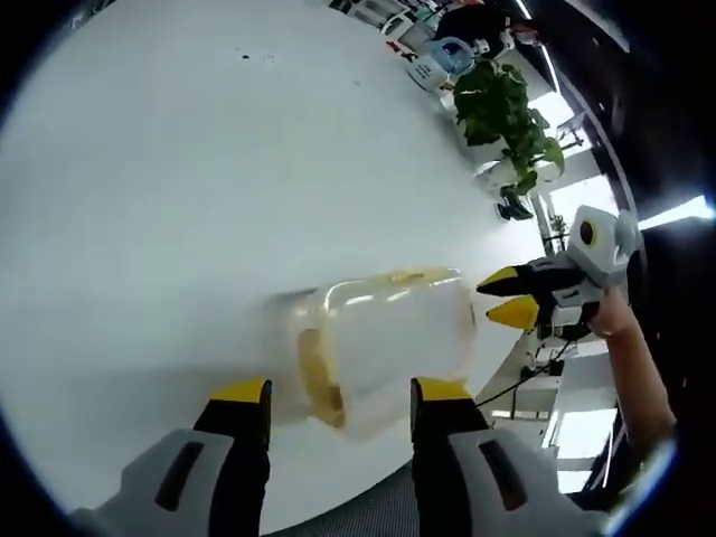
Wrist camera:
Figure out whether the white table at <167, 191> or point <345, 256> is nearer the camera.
Looking at point <345, 256> and the white table at <167, 191>, what sits nearer the lens is the white table at <167, 191>.
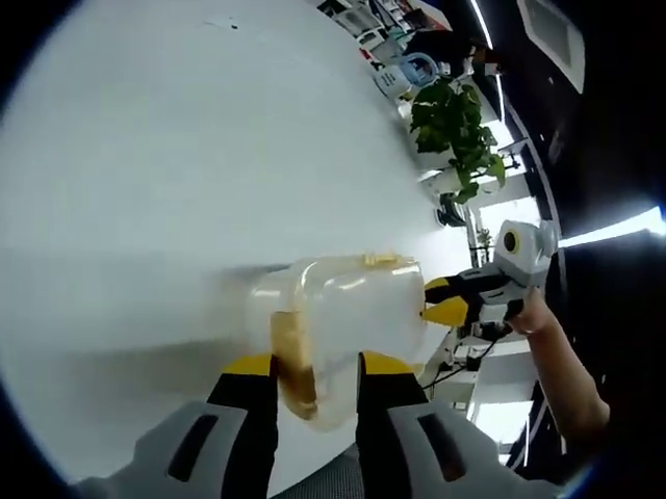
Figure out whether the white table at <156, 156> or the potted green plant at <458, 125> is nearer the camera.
Looking at the potted green plant at <458, 125> and the white table at <156, 156>, what sits nearer the lens is the white table.
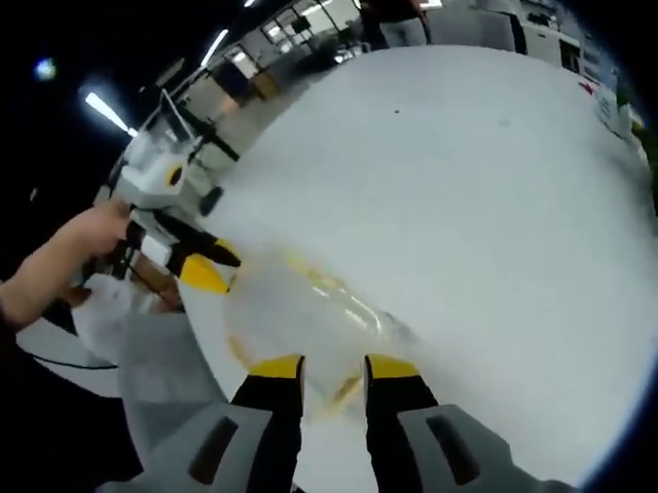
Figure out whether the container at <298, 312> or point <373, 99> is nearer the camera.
Looking at point <373, 99> and the container at <298, 312>, what sits nearer the lens is the container at <298, 312>.
